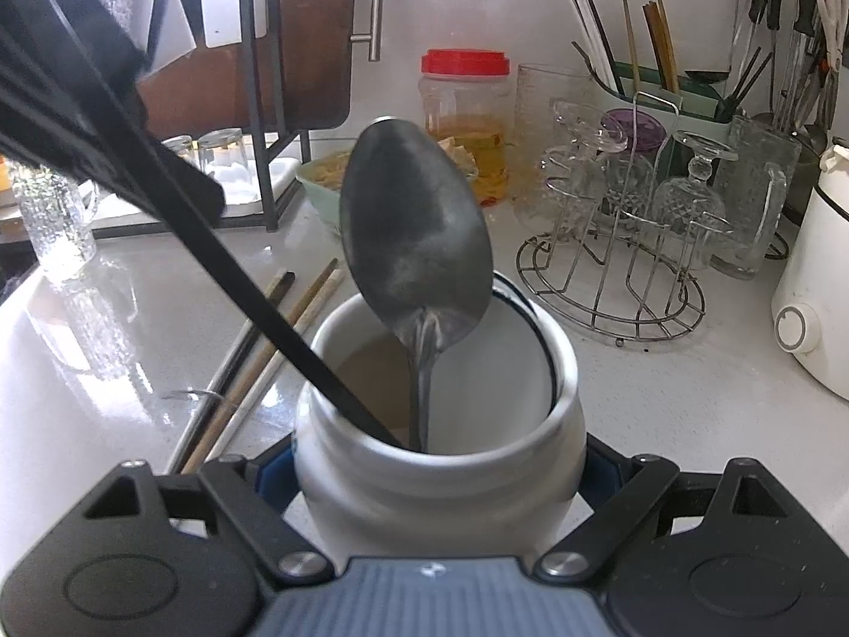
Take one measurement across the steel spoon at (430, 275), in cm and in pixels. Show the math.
Actual size ~ 2.9 cm
Opposite edges: (364, 298), (492, 254)
Size in the image = sqrt((492 - 364)**2 + (298 - 254)**2) = 135 px
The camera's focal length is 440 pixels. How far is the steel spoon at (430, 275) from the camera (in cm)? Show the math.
Depth = focal length * actual size / size in the image = 440 * 2.9 / 135 = 9.5 cm
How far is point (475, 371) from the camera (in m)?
0.103
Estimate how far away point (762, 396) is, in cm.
25.5
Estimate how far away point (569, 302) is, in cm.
31.9
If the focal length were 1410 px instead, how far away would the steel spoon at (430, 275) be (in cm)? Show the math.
Depth = focal length * actual size / size in the image = 1410 * 2.9 / 135 = 30.3 cm
